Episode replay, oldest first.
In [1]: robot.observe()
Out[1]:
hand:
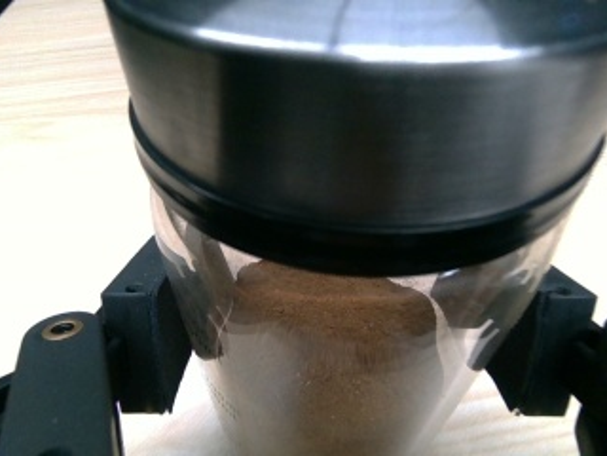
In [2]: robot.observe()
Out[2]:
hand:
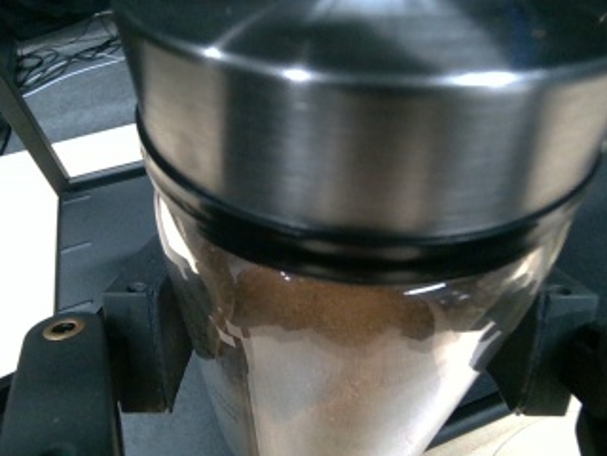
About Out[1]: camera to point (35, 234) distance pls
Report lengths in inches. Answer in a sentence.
It's about 7.9 inches away.
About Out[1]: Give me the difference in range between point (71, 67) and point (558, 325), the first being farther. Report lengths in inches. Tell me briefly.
Around 10.4 inches, I think.
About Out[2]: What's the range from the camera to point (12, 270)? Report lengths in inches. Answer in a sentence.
It's about 9.8 inches away.
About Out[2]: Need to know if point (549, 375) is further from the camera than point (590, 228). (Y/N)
N
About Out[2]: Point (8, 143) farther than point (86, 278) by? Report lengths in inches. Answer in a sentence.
I'd say 53.7 inches.
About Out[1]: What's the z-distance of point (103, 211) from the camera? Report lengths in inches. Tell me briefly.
Close to 8.3 inches.
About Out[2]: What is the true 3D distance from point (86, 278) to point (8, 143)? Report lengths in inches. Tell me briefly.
approx 69.2 inches
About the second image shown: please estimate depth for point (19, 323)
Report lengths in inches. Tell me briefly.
Roughly 8.8 inches from the viewpoint.
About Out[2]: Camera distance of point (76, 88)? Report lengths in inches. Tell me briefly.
75.3 inches or so.
